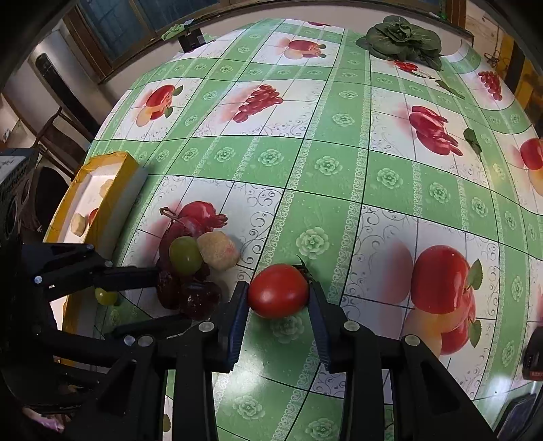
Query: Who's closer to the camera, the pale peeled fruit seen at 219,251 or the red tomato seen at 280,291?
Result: red tomato
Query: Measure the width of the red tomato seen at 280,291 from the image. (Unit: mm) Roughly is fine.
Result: 33
